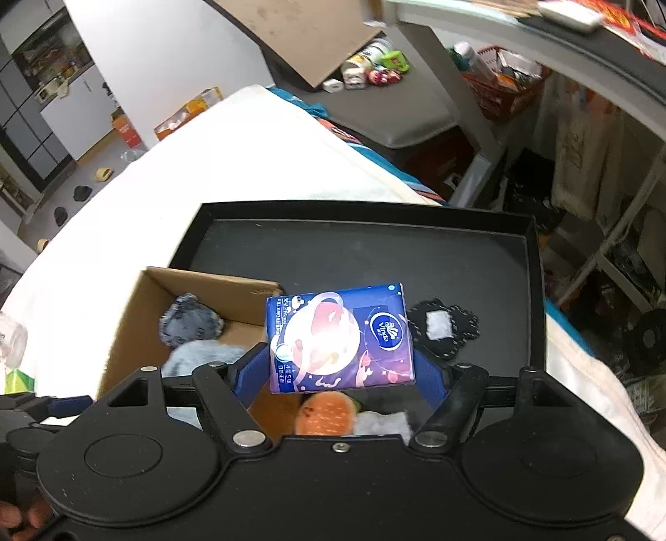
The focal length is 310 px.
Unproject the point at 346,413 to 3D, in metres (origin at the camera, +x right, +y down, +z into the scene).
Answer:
(0.003, 0.110, 0.230)

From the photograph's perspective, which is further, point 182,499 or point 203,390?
point 203,390

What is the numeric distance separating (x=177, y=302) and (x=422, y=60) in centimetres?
38.9

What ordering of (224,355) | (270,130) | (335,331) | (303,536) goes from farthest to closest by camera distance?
(270,130)
(224,355)
(335,331)
(303,536)

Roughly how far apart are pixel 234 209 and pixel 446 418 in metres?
0.38

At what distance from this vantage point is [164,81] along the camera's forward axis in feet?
3.65

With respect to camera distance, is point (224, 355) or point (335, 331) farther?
point (224, 355)

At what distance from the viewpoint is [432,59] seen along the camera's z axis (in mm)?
307

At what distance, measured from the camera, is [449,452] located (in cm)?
5.2

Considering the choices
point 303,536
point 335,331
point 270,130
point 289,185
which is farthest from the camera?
point 270,130

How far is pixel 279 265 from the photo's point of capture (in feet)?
1.14

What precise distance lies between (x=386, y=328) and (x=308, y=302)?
1.45 inches

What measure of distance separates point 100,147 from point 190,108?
150.9 cm

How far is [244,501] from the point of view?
0.04 m

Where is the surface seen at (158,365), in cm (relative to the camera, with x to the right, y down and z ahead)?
(-19.0, 9.5, 27.2)

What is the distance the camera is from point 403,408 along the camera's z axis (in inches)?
9.70

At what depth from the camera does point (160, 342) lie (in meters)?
0.28

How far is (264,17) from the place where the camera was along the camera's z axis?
50.5 centimetres

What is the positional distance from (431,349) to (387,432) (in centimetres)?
8.3

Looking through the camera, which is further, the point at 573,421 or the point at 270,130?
the point at 270,130

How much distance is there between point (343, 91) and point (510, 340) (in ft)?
2.00

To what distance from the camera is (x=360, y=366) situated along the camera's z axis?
0.402 ft

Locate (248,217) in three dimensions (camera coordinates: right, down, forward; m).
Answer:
(-0.123, -0.075, 0.390)
